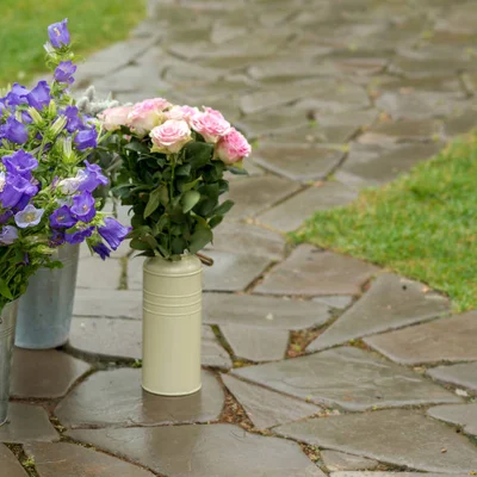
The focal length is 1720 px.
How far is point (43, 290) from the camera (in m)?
6.202
